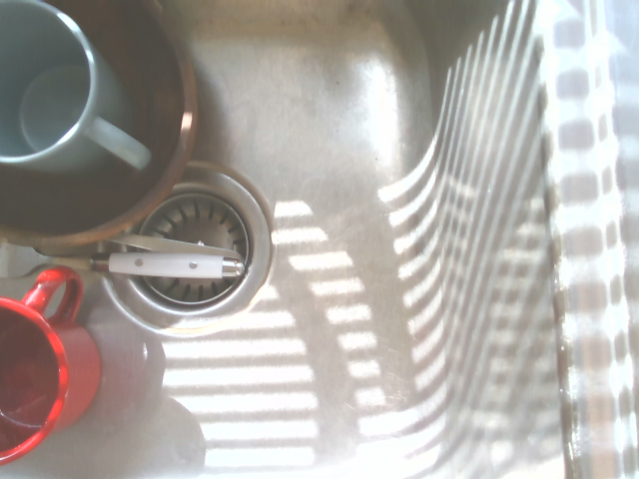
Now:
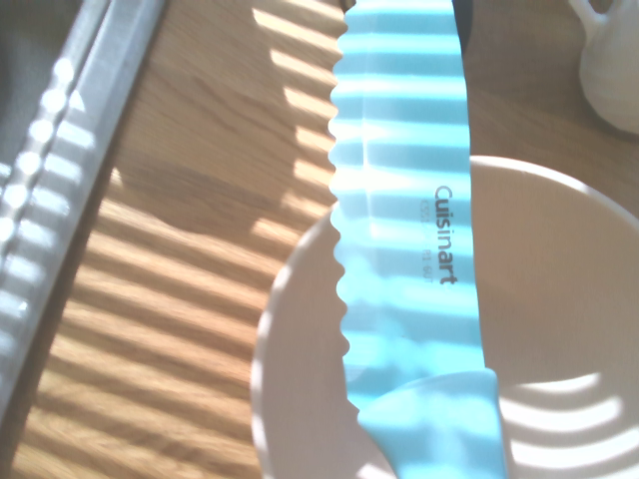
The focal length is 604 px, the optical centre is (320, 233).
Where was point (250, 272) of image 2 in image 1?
out of view
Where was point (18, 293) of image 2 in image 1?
out of view
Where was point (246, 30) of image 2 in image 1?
out of view
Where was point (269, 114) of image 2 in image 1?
out of view
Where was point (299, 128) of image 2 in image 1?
out of view
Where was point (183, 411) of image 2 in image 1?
out of view
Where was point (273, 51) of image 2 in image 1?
out of view
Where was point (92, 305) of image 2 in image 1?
out of view
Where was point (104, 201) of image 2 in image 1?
out of view
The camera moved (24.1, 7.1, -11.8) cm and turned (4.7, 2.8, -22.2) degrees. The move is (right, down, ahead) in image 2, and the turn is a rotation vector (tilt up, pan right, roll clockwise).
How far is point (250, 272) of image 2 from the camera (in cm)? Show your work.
Same point in image 1: out of view, so can't triangulate
Depth: about 34.0 cm
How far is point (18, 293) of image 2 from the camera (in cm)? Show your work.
Same point in image 1: out of view, so can't triangulate
Depth: about 32.6 cm
